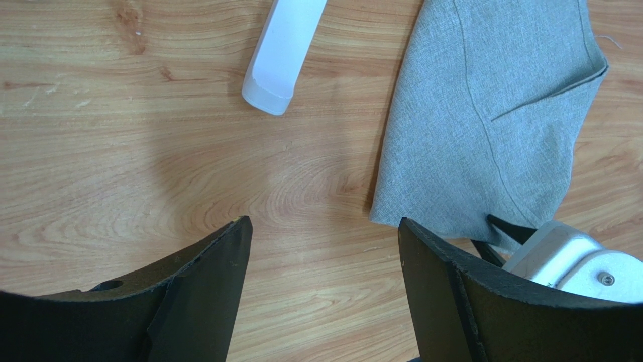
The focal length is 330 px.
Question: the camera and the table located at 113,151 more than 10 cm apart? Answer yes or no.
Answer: yes

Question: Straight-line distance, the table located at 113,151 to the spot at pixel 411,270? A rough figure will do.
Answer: about 18 cm

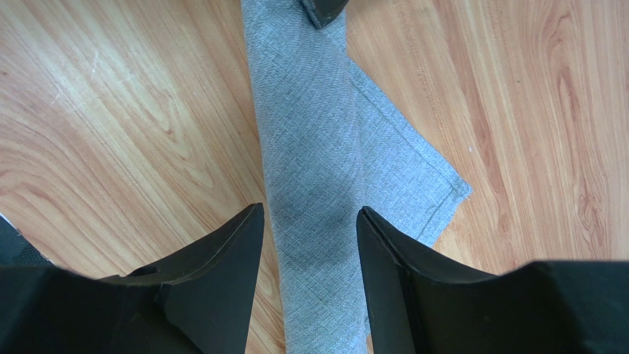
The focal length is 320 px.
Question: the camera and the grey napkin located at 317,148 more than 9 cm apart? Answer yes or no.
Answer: yes

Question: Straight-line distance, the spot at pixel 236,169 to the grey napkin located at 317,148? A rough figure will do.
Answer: about 5 cm

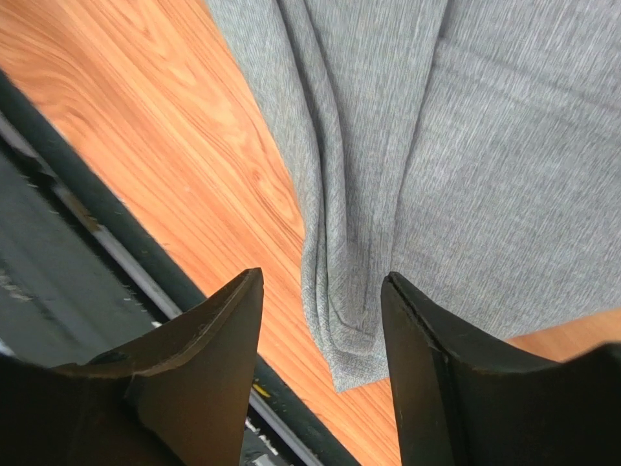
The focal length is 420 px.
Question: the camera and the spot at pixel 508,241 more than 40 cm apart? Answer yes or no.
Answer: no

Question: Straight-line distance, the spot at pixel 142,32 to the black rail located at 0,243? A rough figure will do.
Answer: about 17 cm

